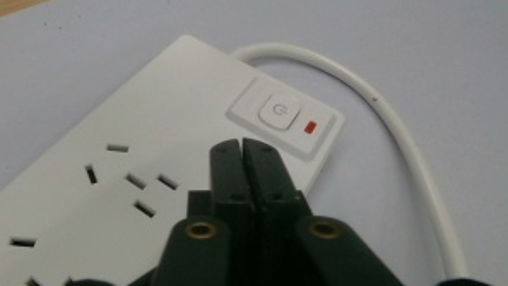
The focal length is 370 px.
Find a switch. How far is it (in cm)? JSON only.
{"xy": [281, 108], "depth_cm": 15.1}
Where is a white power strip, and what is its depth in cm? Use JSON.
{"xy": [77, 221], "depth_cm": 11.9}
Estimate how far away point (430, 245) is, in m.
0.151
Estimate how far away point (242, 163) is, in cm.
9.9
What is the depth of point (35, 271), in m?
0.109
